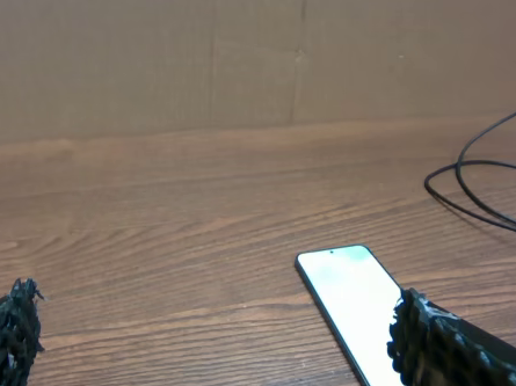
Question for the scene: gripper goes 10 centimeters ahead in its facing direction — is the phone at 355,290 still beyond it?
Yes.
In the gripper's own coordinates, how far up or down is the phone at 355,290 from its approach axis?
It's 15.3 centimeters down in the gripper's frame.
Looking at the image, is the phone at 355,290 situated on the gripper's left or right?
Right, I think.
